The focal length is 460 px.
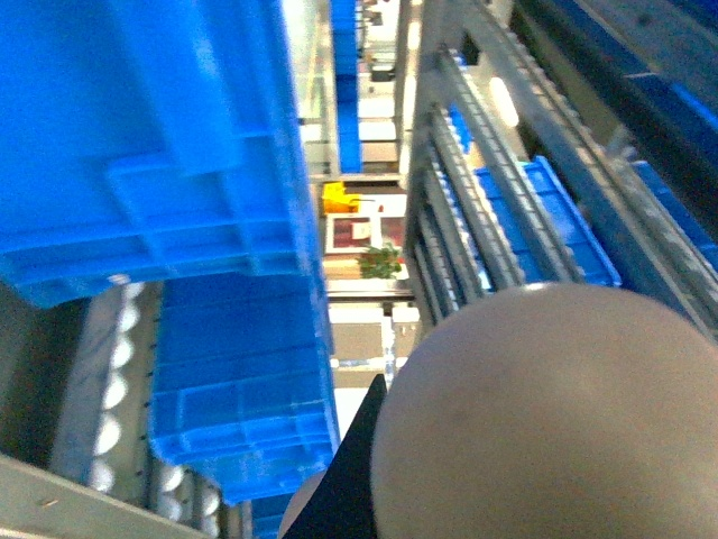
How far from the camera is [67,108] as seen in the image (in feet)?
0.557

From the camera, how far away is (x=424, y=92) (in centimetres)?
105.1

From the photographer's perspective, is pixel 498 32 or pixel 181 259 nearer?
pixel 181 259

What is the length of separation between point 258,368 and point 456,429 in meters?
0.408

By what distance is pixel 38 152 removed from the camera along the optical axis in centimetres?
18.4

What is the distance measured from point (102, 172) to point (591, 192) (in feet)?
1.657

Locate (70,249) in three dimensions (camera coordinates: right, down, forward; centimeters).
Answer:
(-16.0, -1.7, 23.9)

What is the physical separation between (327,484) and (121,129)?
0.169 meters

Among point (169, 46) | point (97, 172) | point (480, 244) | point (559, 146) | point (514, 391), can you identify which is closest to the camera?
point (514, 391)

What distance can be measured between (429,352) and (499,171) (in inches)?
29.07

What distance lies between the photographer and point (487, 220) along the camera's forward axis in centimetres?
88.5

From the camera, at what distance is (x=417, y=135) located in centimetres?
113.2

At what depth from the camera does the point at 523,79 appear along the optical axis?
2.166ft

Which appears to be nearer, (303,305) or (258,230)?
(258,230)

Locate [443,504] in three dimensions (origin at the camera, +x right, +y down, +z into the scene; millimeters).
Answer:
(10, 31, 62)

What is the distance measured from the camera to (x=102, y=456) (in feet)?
1.214

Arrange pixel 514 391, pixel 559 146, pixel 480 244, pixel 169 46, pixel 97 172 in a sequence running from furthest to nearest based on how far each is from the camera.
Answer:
pixel 480 244 > pixel 559 146 > pixel 97 172 > pixel 169 46 > pixel 514 391

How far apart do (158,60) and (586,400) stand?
162 millimetres

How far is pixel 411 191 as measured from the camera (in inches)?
50.60

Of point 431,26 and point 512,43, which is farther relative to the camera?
point 431,26

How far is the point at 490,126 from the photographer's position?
0.806 m

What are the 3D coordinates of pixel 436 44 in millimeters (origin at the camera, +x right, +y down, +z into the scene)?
(147, -517, 972)

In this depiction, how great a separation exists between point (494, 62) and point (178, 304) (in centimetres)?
63.0
